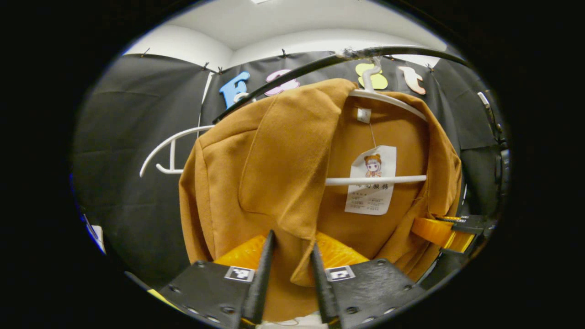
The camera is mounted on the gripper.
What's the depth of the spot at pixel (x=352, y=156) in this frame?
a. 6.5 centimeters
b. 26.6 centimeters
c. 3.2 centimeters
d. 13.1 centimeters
d
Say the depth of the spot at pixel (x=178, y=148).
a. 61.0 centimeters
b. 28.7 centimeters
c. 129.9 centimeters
a
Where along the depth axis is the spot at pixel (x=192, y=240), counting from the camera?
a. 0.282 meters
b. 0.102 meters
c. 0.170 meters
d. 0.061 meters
b
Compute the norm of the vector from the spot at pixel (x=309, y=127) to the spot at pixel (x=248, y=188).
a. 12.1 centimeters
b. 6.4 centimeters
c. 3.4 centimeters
b
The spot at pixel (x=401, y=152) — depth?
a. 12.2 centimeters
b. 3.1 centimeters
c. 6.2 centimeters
a
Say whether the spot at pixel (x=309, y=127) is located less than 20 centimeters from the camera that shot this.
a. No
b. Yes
b
